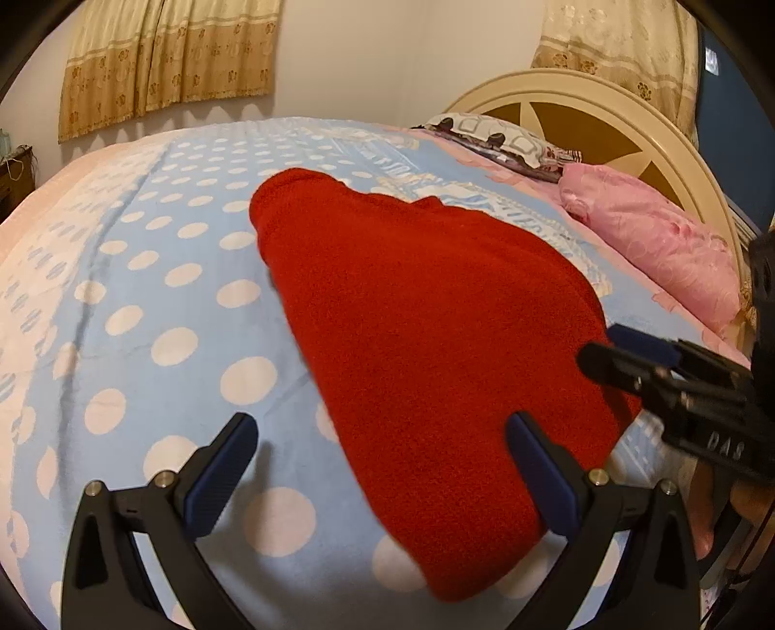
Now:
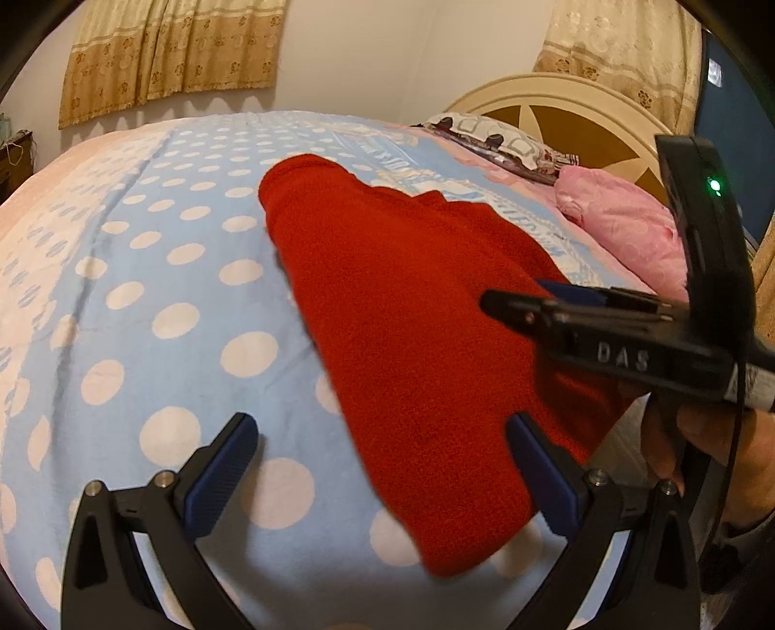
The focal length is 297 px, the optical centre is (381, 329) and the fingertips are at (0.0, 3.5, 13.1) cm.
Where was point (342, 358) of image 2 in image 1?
[339, 386]
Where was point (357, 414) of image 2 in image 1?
[355, 445]
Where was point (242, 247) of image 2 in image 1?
[240, 267]
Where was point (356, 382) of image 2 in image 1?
[353, 410]
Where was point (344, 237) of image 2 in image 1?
[339, 254]
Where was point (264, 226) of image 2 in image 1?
[257, 245]
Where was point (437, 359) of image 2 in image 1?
[436, 383]
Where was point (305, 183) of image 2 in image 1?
[296, 199]
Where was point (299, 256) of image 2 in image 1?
[293, 277]
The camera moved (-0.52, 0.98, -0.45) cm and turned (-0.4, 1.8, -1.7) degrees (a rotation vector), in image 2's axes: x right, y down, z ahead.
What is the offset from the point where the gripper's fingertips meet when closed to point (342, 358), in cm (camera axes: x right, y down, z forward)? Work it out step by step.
In image 1: (339, 386)
Lens distortion: small
With the camera's turn undone = (339, 386) rotated by (0.4, -1.8, 1.7) degrees = (328, 383)
Parallax in y = 383 - 358 = 25 px
Pixels from centre = 383 - 329 = 54 px
Depth = (focal length × move down - pixels from centre × move ahead) / parallax = (297 × 0.98 - 54 × (-0.45)) / 25 = (291.06 - (-24.3)) / 25 = 315.36 / 25 = 12.6 cm
Right of the camera = (x - centre x) × depth / focal length = (342 - 381) × 12.6 / 297 = -1.7 cm
Down from the camera = (y - centre y) × depth / focal length = (358 - 329) × 12.6 / 297 = 1.2 cm
Offset = (right, down, depth) - fingertips = (-1.7, 1.2, 12.6) - (0.0, 3.5, 13.1) = (-1.7, -2.3, -0.5) cm
Is that point where the fingertips would close? no
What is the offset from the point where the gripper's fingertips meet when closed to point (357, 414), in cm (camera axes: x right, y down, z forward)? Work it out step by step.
In image 1: (355, 445)
Lens distortion: too large to triangulate
Estimated depth ≈ 11.2 cm
Right of the camera = (x - centre x) × depth / focal length = (357 - 381) × 11.2 / 297 = -0.9 cm
Down from the camera = (y - centre y) × depth / focal length = (414 - 329) × 11.2 / 297 = 3.2 cm
Offset = (right, down, depth) - fingertips = (-0.9, 3.2, 11.2) - (0.0, 3.5, 13.1) = (-0.9, -0.3, -1.9) cm
Is that point where the fingertips would close? yes
